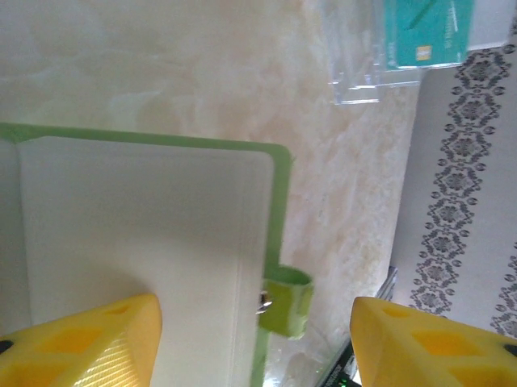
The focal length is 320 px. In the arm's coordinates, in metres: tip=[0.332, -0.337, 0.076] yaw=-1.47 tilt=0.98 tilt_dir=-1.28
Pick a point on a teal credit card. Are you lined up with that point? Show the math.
Teal credit card: pixel (428, 31)
Spot straight below the gripper: (225, 298)
Gap right in the picture: about 0.203 m
Gap up in the picture: about 0.107 m
Picture right, in the arm's axes = (cos(yaw), sin(yaw)) = (cos(-1.47), sin(-1.47)) = (0.101, -0.995)
Picture up, in the arm's axes = (-sin(yaw), cos(yaw)) = (0.995, 0.101)
Move = gap right * picture right + gap up * picture up = 0.203 * (0.101, -0.995) + 0.107 * (0.995, 0.101) = (0.127, -0.191) m
New position = tip + move = (0.332, -0.337) + (0.127, -0.191) = (0.459, -0.528) m
Length of the move = sqrt(0.127^2 + (-0.191)^2) = 0.229 m
Lined up (within 0.02 m)? 0.229 >= 0.02, so no
